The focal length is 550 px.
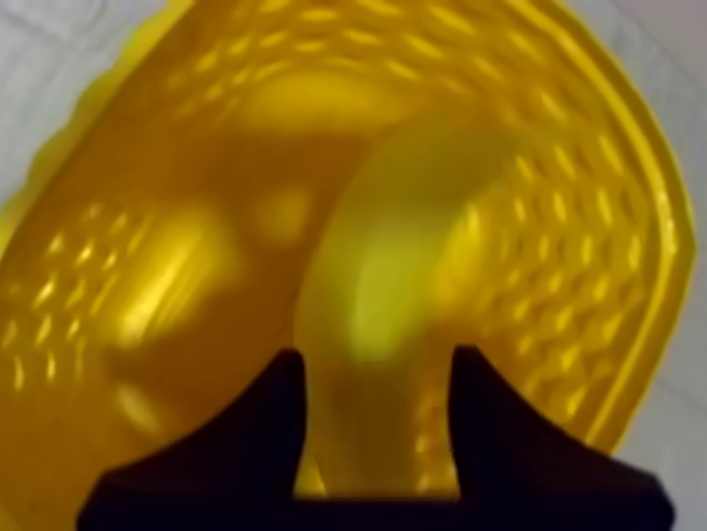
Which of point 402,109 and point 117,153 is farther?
point 402,109

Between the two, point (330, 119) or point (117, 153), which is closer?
point (117, 153)

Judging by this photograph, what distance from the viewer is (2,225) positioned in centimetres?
10.5

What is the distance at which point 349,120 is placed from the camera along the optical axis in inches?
9.14

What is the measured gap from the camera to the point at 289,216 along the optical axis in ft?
0.746

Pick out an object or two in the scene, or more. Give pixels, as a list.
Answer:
- yellow banana (376, 283)
- basket (79, 283)

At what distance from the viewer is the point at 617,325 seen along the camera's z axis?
18.1 cm

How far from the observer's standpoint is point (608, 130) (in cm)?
17.5

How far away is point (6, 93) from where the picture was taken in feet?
0.636

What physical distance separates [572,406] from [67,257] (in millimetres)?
175

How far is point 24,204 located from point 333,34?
13.3 centimetres

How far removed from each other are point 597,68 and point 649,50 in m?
0.179

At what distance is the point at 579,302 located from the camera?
0.199 meters

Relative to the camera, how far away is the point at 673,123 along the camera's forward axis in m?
0.293

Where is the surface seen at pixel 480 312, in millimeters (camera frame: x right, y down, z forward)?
(56, 21, 237)

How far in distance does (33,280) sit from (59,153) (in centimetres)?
4.7

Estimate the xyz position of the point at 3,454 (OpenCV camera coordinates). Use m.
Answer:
(-0.096, 0.050, 0.121)
